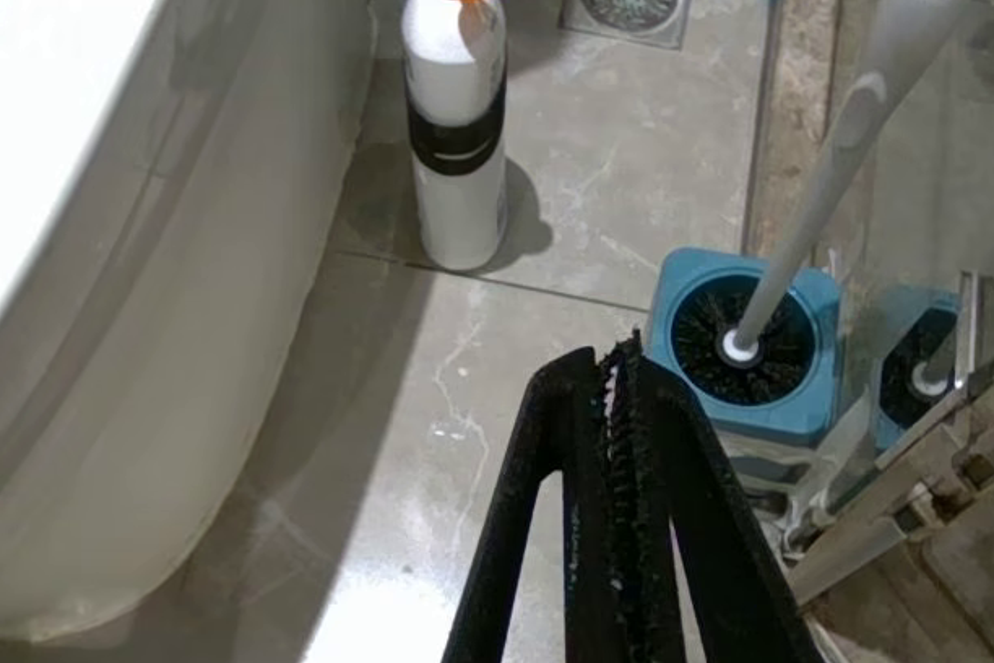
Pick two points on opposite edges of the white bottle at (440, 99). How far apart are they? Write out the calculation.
Physical size ≈ 5.5 cm
Opposite edges: (406, 99), (502, 99)
Apparent size = 502 - 406 = 96 px
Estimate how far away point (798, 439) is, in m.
0.545
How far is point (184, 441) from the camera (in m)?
0.625
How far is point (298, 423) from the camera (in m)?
0.721
